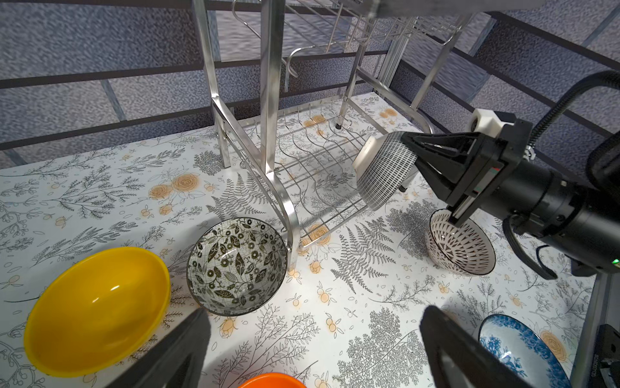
With the black-flowered bowl @ x=237, y=259 as the reference, the yellow bowl @ x=98, y=313 lies to the left in the picture.
In the frame, the black-flowered bowl @ x=237, y=259 relative to the lattice bowl @ x=461, y=251 is on the left.
Judged by distance to the camera, the lattice bowl @ x=461, y=251 versus the yellow bowl @ x=98, y=313 is farther.
Vertical direction of the yellow bowl @ x=98, y=313 from the lattice bowl @ x=461, y=251 in the frame: down
